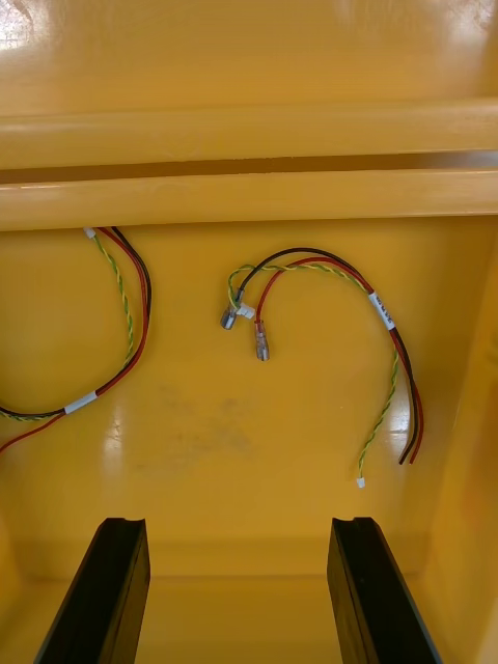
Which is nearer to us in this shot, the spot at (234, 627) or the spot at (442, 28)? Format: JSON
=> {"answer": "spot at (442, 28)"}
I want to know how far the spot at (482, 530) is from the camera. Measure in centimetres. Format: JSON
=> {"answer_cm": 22.9}
Guess how far the spot at (306, 488) is from the lens. Measure in centimetres. Format: JSON
=> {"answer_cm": 26.8}
Distance from the spot at (442, 28) to the spot at (306, 488)? Measure in centimetres. Format: JSON
=> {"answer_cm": 25.2}
Find the real distance, not the image one, between the spot at (48, 334) and the spot at (429, 321). Measure in centimetres. Format: JSON
=> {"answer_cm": 20.8}
Guess how far the spot at (48, 334) is from the lens. Measure in centimetres. Format: JSON
=> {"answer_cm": 22.4}
Report the depth value at the spot at (429, 321). Measure in centimetres. Format: JSON
=> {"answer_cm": 22.1}
